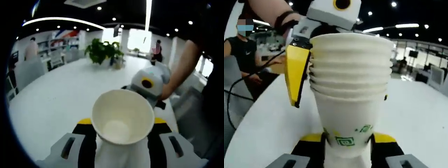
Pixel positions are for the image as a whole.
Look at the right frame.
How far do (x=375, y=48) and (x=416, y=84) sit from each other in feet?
2.77

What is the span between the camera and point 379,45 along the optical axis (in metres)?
0.06

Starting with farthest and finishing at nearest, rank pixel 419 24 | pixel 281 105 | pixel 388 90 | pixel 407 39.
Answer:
pixel 407 39 > pixel 419 24 > pixel 388 90 > pixel 281 105

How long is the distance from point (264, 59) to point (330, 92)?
215.5 cm

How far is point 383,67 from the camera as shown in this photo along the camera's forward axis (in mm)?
65

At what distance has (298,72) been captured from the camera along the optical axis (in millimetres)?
91

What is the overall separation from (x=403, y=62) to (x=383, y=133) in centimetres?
576.1

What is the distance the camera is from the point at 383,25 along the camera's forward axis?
4528mm

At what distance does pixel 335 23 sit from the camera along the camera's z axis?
139 mm

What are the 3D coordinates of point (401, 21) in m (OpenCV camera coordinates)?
(2.888, -2.938, 3.358)

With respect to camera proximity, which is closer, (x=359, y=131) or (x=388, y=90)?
(x=359, y=131)

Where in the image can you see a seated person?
(245, 47)

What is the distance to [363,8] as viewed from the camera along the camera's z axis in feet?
11.49

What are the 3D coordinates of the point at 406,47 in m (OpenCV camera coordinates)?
(3.878, -2.114, 4.439)

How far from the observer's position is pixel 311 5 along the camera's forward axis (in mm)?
108

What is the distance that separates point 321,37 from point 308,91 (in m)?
0.32

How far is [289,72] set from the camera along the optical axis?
0.293ft

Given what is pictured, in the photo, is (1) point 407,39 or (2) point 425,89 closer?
(2) point 425,89
